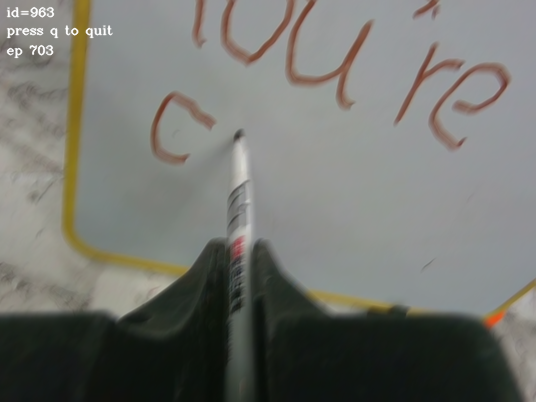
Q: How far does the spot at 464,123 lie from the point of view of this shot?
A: 7.8 inches.
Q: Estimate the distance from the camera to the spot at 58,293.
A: 9.2 inches.
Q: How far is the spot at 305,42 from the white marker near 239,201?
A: 3.1 inches.
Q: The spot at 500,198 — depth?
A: 9.2 inches.
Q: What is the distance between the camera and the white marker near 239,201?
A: 6.0 inches.
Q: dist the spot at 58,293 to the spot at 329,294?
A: 7.6 inches.
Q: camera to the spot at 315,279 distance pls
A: 10.5 inches.
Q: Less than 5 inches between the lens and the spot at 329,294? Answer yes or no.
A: No.
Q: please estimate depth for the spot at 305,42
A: 6.4 inches.
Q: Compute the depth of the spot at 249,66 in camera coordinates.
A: 6.6 inches.
